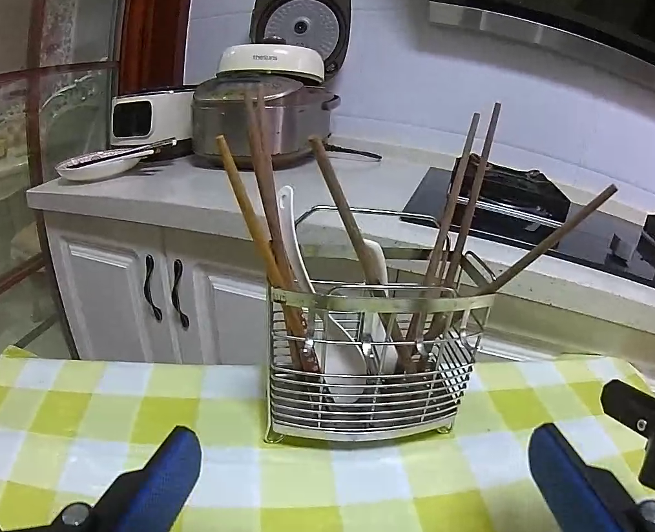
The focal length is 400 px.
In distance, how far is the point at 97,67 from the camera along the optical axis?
91.7cm

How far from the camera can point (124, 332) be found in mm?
760

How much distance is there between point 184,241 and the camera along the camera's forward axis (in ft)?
1.995

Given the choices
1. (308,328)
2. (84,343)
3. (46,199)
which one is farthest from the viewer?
(84,343)

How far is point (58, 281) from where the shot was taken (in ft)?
2.587

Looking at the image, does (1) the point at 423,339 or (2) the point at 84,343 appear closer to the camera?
(1) the point at 423,339

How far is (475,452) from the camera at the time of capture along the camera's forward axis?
0.297m

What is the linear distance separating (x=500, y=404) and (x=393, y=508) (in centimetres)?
17.1

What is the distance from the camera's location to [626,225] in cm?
74.2

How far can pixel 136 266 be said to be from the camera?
669 millimetres

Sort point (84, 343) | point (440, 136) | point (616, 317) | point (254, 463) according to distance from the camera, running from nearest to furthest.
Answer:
point (254, 463) → point (616, 317) → point (84, 343) → point (440, 136)

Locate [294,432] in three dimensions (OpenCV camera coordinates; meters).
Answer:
(-0.027, 0.126, 0.283)

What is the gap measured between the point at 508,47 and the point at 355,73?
396 millimetres

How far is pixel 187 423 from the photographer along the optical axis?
1.020 feet

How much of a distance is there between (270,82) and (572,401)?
0.705 m

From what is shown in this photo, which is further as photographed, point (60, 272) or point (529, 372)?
point (60, 272)

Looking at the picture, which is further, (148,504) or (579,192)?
(579,192)

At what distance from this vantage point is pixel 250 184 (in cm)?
66.2

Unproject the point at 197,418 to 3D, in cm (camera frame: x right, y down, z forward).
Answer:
(-11.6, 12.9, 31.6)

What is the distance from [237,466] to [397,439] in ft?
0.447

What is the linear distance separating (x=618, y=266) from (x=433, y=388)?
0.399m

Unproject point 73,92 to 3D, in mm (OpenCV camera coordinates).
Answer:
(-715, -507, 875)

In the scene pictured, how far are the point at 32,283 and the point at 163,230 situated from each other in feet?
2.000
